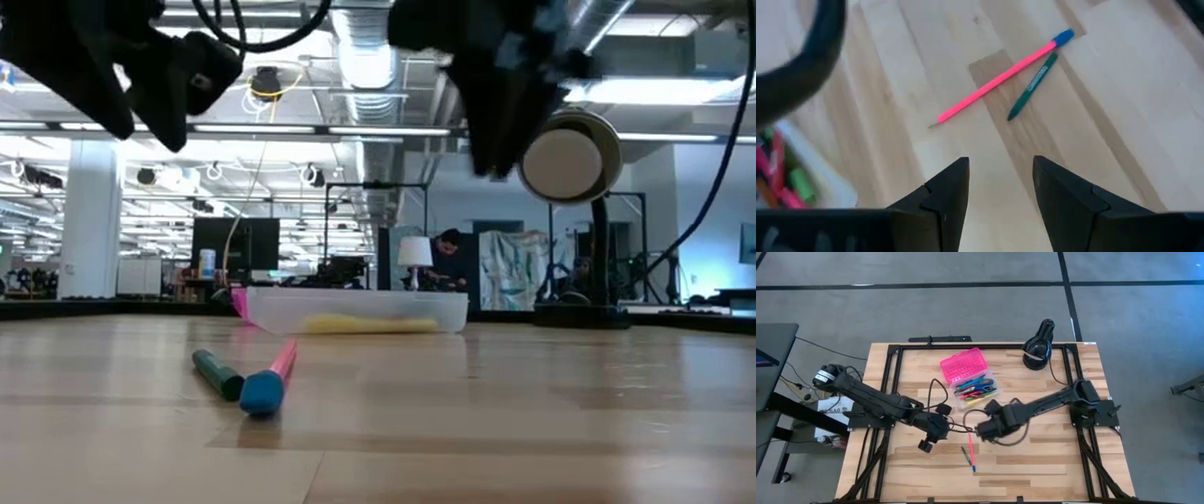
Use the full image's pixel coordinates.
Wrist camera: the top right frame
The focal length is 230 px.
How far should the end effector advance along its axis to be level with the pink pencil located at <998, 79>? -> Around 14.7 cm forward.
